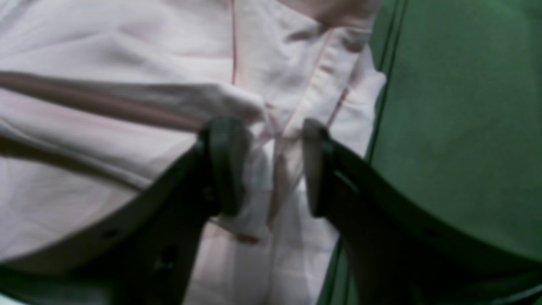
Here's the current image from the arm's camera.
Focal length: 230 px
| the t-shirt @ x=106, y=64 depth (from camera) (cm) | 11 |
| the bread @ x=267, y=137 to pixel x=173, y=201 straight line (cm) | not visible |
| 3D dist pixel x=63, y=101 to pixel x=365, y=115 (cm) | 15 |
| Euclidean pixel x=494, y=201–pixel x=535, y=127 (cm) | 6 |
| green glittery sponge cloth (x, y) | green glittery sponge cloth not found |
